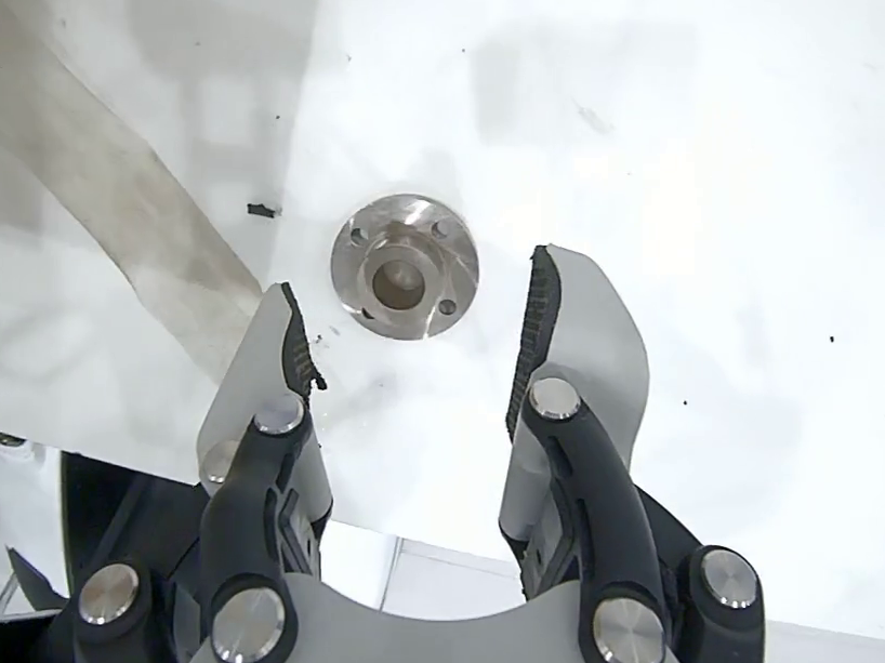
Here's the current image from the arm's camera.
Prompt: How wide does the round metal fitting @ (403, 266) measure? A rough figure will do.
Response: about 5 centimetres

